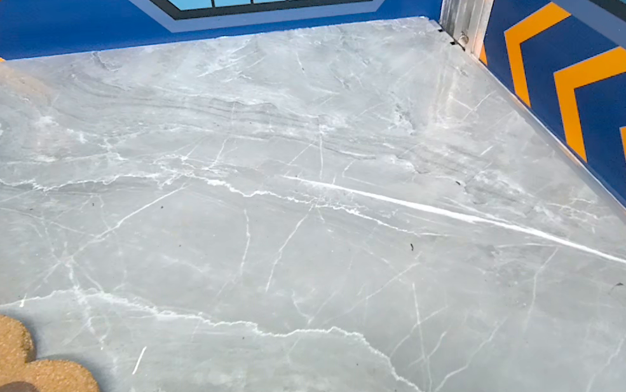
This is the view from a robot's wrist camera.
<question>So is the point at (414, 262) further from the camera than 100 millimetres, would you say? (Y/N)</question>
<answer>Y.</answer>
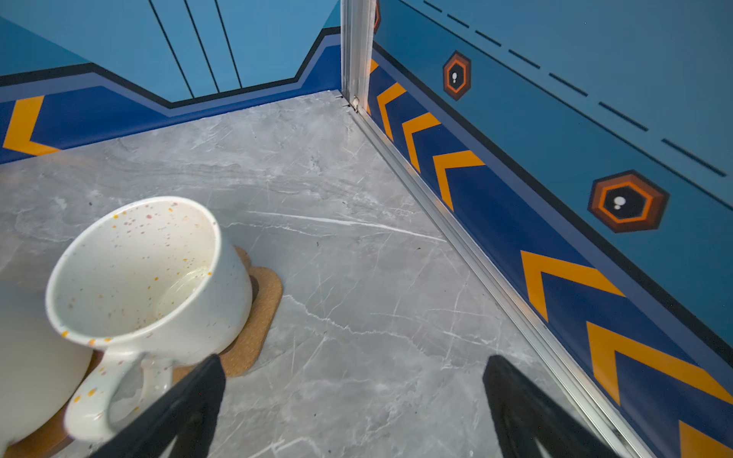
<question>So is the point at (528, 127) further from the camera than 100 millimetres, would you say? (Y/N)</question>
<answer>Y.</answer>
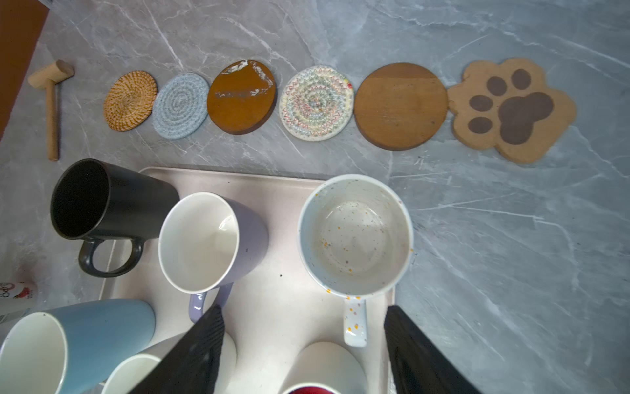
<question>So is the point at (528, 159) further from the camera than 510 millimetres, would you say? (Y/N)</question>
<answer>N.</answer>
